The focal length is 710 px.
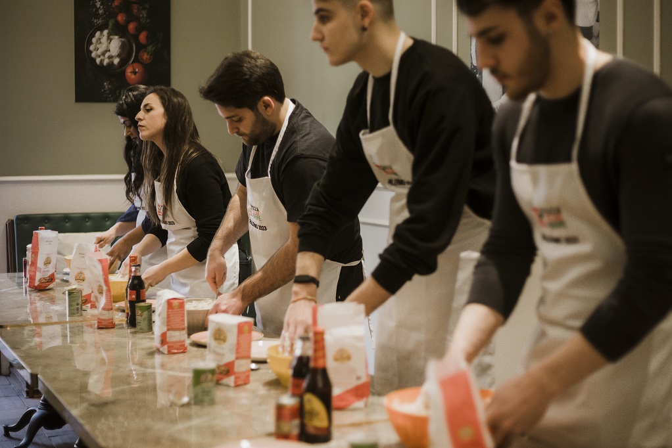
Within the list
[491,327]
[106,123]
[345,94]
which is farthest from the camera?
[106,123]

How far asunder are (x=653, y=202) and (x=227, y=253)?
2904 millimetres

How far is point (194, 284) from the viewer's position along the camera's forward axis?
3445 millimetres

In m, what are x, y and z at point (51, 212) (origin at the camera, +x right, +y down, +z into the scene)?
(-2.35, -0.10, 5.84)

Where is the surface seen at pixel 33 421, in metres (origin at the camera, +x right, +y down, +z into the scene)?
(-1.57, 1.03, 3.67)

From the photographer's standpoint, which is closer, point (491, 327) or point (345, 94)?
point (491, 327)

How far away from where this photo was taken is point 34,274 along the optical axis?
358cm

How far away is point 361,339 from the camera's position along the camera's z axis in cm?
154

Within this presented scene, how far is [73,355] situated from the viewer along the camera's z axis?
2.17 meters

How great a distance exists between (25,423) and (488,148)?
3229 millimetres

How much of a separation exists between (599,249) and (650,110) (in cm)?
27

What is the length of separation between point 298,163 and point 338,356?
1.07m

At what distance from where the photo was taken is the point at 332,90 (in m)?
5.02

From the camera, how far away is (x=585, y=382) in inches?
49.9

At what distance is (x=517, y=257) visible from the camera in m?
1.42

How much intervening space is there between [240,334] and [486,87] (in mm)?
1991

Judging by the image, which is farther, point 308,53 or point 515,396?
point 308,53

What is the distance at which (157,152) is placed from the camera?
355 cm

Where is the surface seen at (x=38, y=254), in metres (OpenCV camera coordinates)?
(-1.49, 0.15, 3.53)

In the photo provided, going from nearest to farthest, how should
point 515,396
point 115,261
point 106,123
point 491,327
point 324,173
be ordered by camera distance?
point 515,396, point 491,327, point 324,173, point 115,261, point 106,123

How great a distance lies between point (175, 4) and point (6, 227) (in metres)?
2.38

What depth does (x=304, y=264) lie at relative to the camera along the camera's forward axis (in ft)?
6.64

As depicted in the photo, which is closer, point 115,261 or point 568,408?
point 568,408
